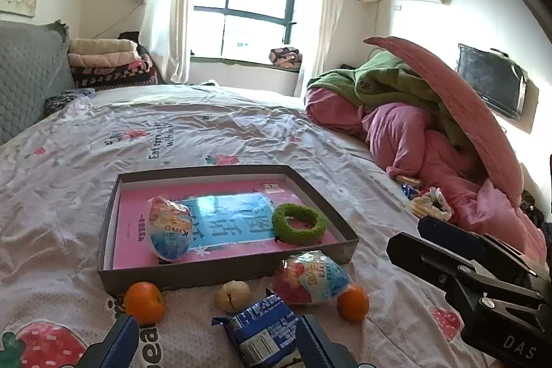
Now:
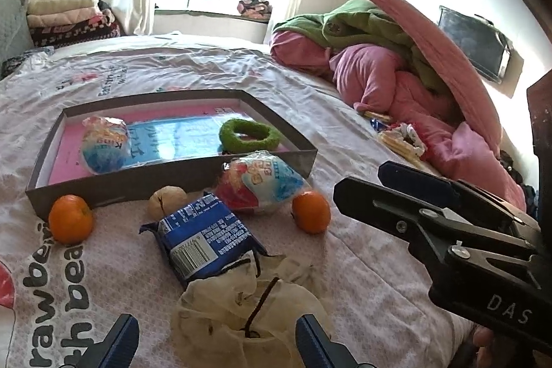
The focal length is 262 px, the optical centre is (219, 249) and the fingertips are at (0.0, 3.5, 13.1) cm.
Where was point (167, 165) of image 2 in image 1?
[233, 260]
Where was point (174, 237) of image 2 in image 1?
[244, 333]
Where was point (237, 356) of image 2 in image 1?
out of view
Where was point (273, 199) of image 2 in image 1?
[323, 296]
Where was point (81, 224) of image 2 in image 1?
[156, 311]
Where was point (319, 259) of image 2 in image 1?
[357, 345]
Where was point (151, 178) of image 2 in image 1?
[217, 270]
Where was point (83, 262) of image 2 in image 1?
[160, 346]
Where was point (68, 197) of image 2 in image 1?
[143, 285]
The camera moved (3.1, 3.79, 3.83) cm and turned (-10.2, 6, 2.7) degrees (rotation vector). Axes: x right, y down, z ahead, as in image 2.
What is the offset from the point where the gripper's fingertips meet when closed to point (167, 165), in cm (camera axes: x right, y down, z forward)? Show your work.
Same point in image 1: (233, 260)
Lens distortion: too large to triangulate
Depth ≈ 21.7 cm
Right of the camera ≈ -4.6 cm
Down from the camera ≈ -7.3 cm
Offset = (right, down, depth) - fingertips = (-4.6, -7.3, 21.7) - (0.0, 3.5, 13.1) = (-4.6, -10.8, 8.6) cm
Is that point where the fingertips would close? no
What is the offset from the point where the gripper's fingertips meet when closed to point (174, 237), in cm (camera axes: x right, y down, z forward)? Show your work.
Same point in image 1: (244, 333)
Lens distortion: too large to triangulate
Depth ≈ 17.4 cm
Right of the camera = (x - centre x) × depth / focal length = (174 - 219) × 17.4 / 262 = -3.0 cm
Down from the camera = (y - centre y) × depth / focal length = (237 - 249) × 17.4 / 262 = -0.8 cm
Offset = (right, down, depth) - fingertips = (-3.0, -0.8, 17.4) - (0.0, 3.5, 13.1) = (-3.0, -4.3, 4.3) cm
Is that point where the fingertips would close? no
